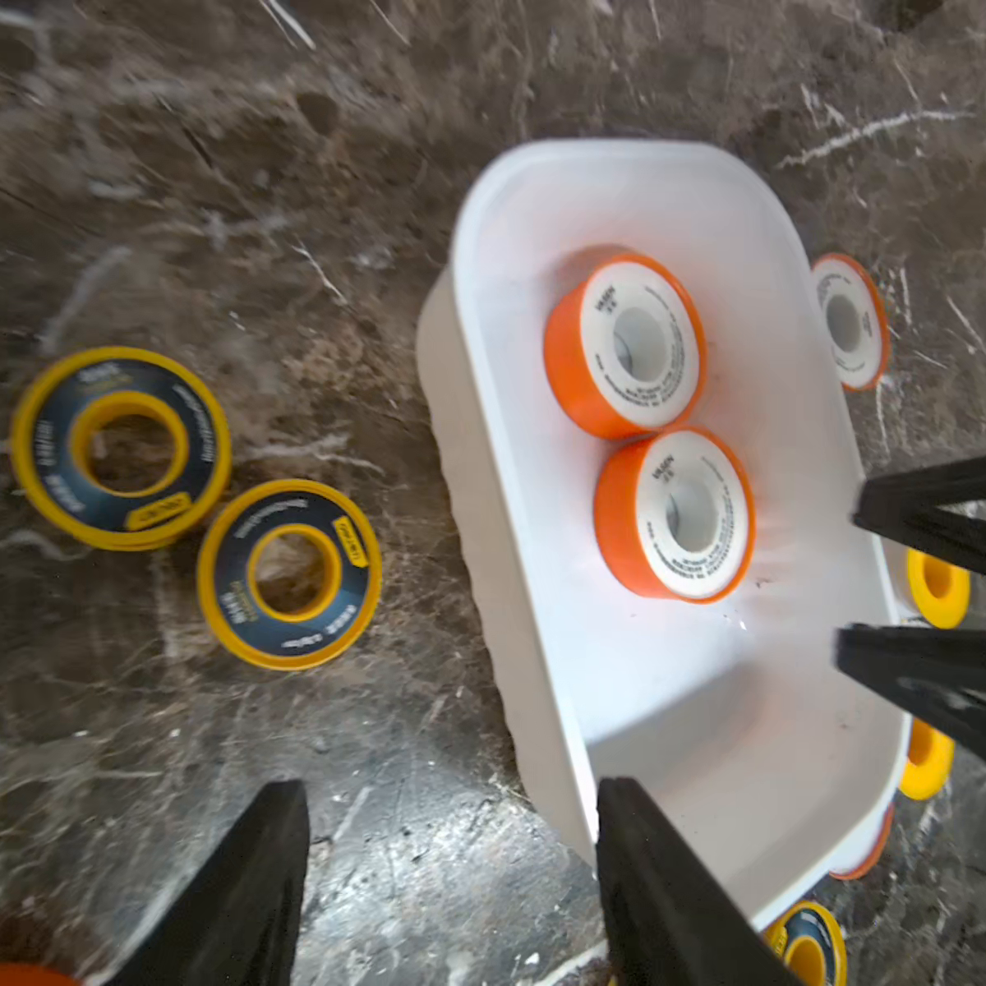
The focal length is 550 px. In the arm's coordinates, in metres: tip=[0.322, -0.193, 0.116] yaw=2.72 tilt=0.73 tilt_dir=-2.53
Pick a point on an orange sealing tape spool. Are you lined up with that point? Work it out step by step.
Orange sealing tape spool: at (627, 337)
Spot straight below the gripper: (318, 689)
Gap right in the image ~ 0.123 m
Gap up in the image ~ 0.132 m
Image right, in the arm's axes = (cos(yaw), sin(yaw)) = (cos(2.72), sin(2.72)) = (-0.912, 0.409)
Image up, in the arm's axes = (-sin(yaw), cos(yaw)) = (-0.409, -0.912)
Move = gap right * image right + gap up * image up = 0.123 * (-0.912, 0.409) + 0.132 * (-0.409, -0.912) = (-0.166, -0.070) m
Goal = tip + move = (0.322, -0.193) + (-0.166, -0.070) = (0.156, -0.263) m
Distance to move = sqrt((-0.166)**2 + (-0.070)**2) = 0.180 m
Lined up (within 0.02 m)? 0.180 >= 0.02, so no
